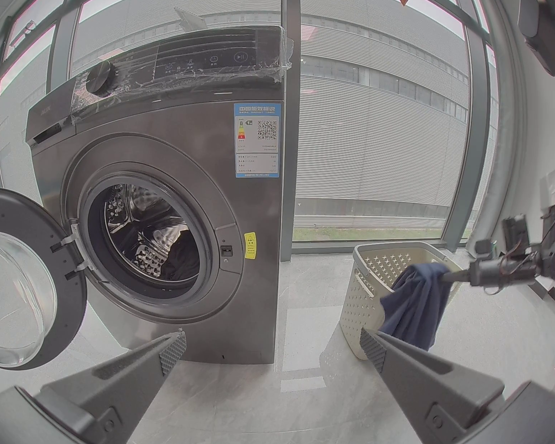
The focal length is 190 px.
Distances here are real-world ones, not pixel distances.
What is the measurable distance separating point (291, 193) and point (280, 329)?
0.650 metres

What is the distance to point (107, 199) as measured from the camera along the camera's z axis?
341 mm

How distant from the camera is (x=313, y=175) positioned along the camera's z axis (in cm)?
109.7

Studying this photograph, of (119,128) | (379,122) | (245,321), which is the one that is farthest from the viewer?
(379,122)

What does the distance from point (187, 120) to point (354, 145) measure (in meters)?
1.044

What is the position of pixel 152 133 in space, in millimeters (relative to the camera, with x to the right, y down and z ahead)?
(-193, -144, 247)

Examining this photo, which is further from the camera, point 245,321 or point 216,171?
point 245,321

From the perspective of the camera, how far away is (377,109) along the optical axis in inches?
38.29

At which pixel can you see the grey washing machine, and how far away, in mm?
[176, 202], 296 mm

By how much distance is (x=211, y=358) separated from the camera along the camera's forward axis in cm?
48.9

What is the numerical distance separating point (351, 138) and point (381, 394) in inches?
48.06

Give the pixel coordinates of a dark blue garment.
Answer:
(419, 301)

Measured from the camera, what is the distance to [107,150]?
24.9cm

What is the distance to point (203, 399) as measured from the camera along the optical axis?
15.49 inches

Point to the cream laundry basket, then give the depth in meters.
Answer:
(370, 288), 0.480 meters

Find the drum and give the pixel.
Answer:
(150, 233)

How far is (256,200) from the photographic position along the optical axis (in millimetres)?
302

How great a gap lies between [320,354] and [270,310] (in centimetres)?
36.1

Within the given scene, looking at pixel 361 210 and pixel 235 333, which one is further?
pixel 361 210

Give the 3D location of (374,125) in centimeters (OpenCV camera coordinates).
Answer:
(58.4, -59.4, 100.9)

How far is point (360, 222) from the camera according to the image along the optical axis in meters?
1.254
